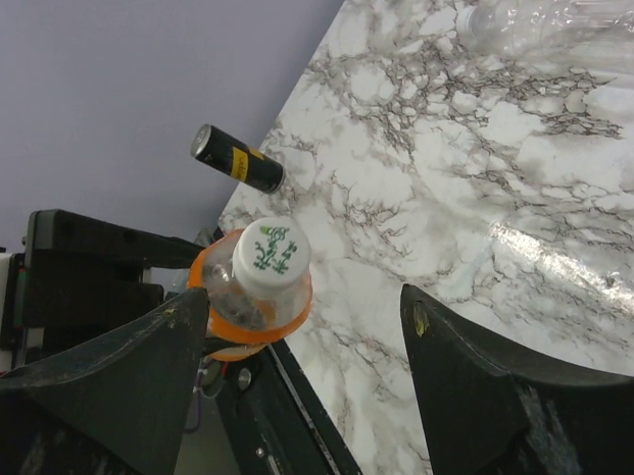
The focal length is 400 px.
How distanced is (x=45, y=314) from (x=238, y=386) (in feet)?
1.351

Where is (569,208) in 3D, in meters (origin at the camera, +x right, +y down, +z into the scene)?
(0.207, -0.024, 0.326)

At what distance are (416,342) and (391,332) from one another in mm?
302

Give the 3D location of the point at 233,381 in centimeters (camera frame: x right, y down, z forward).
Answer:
(-12.3, 21.2, 58.6)

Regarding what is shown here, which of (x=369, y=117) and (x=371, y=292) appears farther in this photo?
(x=369, y=117)

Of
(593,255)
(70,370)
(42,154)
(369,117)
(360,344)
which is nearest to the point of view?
(70,370)

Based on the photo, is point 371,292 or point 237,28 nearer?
point 371,292

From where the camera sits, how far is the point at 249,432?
52.6 cm

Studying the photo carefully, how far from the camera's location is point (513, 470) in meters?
0.069

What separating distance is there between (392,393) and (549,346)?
154 millimetres

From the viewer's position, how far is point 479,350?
84 millimetres

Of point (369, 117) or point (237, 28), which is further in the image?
point (237, 28)

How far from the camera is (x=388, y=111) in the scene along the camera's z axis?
20.83 inches

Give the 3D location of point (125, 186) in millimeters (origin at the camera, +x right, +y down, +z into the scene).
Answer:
(-348, -93, 725)

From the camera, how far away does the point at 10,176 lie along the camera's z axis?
0.639 metres

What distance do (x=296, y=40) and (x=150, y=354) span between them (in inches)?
29.58

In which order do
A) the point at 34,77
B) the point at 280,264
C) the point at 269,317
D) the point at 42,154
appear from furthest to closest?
the point at 42,154 > the point at 34,77 > the point at 269,317 > the point at 280,264

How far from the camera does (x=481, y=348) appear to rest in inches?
3.37

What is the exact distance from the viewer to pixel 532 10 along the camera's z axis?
0.412 m

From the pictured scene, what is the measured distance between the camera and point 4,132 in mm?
608

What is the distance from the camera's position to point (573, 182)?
1.083 ft

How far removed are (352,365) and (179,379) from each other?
346mm

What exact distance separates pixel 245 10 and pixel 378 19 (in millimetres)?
230
